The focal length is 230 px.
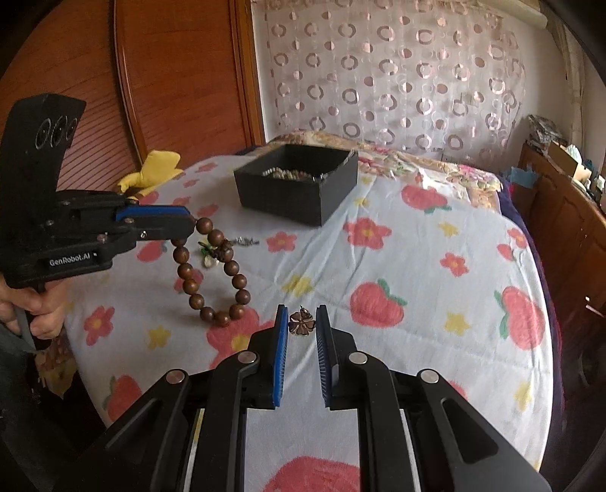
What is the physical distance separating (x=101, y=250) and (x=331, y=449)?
0.590 feet

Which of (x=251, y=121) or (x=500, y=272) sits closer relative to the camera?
(x=500, y=272)

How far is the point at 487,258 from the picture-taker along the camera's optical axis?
0.711 ft

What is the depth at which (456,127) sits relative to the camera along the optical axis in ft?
4.57

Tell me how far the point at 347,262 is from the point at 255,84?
2.32 metres

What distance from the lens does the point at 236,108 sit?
110.0 cm

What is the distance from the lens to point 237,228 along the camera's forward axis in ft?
0.93

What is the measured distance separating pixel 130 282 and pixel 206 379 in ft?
0.75

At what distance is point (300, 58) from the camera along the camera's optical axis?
152.5 cm

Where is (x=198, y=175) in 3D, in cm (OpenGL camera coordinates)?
(-21.8, 16.8, -43.6)

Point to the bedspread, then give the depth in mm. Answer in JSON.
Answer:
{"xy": [436, 273], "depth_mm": 210}

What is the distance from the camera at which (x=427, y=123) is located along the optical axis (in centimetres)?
150.5

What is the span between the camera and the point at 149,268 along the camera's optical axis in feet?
0.79

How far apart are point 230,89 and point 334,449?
4.678 ft

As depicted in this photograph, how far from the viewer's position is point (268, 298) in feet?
0.67

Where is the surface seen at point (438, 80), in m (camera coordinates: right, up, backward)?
(1.067, 1.374, -1.204)

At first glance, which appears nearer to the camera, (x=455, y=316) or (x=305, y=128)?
(x=455, y=316)

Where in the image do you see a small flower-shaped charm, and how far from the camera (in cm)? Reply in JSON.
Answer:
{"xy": [301, 323], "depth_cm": 12.6}

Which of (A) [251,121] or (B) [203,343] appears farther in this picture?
(A) [251,121]
